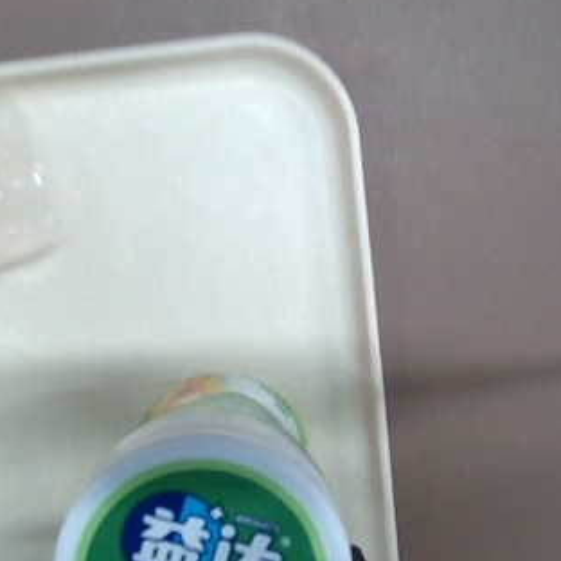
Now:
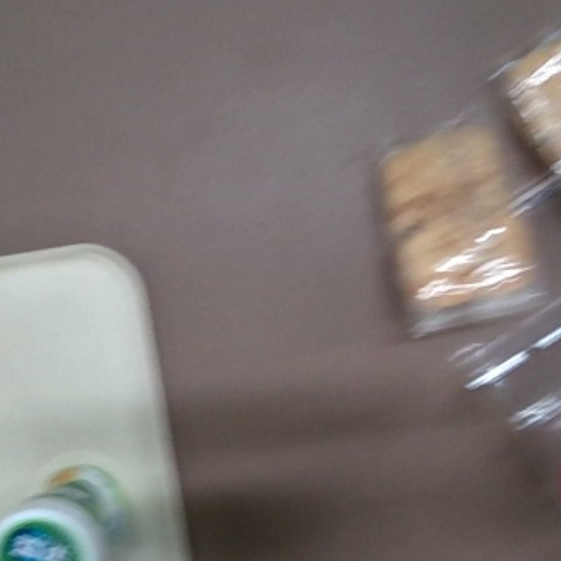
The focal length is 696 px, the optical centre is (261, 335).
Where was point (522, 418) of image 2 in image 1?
out of view
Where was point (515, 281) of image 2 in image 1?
out of view
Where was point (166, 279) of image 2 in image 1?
[389, 112]
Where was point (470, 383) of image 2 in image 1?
out of view
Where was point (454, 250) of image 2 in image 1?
out of view
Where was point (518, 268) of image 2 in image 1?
out of view
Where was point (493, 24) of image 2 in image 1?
out of view
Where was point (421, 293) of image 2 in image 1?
out of view
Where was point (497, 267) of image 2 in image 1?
out of view
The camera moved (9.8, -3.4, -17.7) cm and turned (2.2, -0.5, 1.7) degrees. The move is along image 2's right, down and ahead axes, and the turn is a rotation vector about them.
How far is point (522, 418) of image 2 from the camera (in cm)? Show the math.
Same point in image 1: out of view, so can't triangulate
Depth by eye ≈ 41.4 cm
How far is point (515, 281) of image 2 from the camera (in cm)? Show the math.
Same point in image 1: out of view, so can't triangulate
Depth by eye ≈ 35.2 cm
